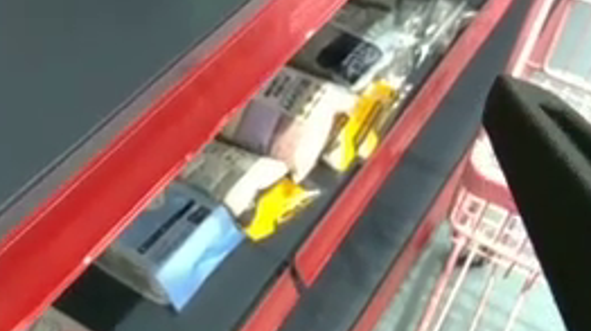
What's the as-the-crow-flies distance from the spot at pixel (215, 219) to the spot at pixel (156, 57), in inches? 17.5
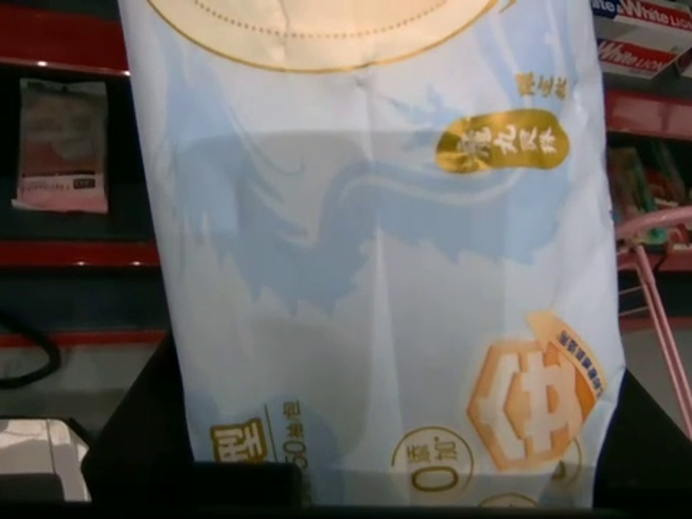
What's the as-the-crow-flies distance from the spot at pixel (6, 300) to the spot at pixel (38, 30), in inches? 33.9
